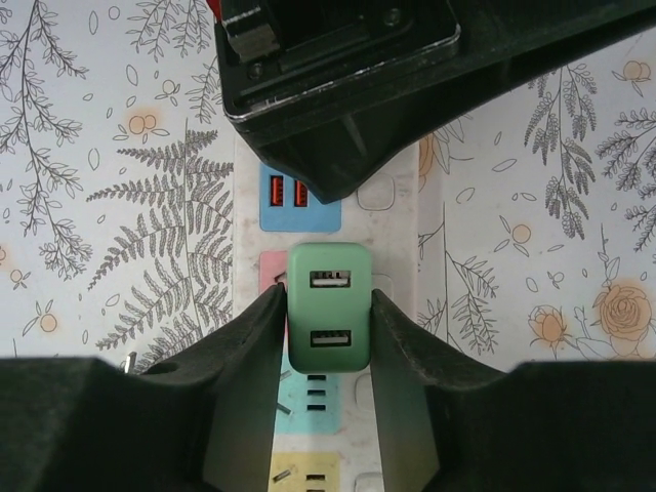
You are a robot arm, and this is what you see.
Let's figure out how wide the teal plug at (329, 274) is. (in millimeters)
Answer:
25mm
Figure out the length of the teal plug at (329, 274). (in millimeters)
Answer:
40mm
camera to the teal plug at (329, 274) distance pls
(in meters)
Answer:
0.123m
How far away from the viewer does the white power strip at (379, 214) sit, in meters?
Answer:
0.168m
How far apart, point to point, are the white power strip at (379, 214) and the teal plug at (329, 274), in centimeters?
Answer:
5.4cm
